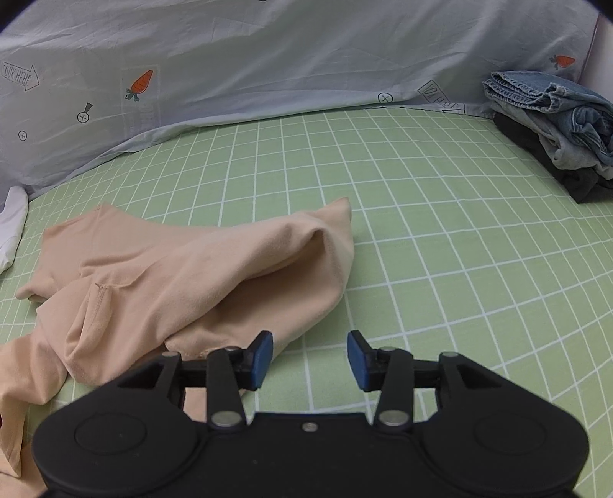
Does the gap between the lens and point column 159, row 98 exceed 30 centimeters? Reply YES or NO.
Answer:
YES
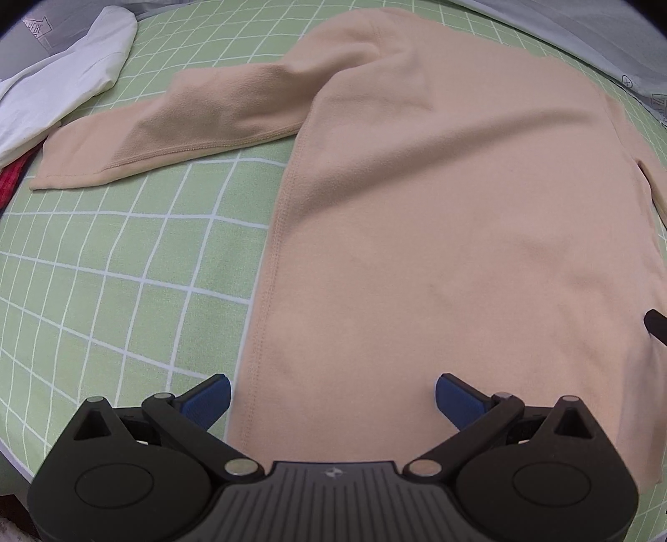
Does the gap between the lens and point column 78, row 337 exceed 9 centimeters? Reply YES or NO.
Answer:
YES
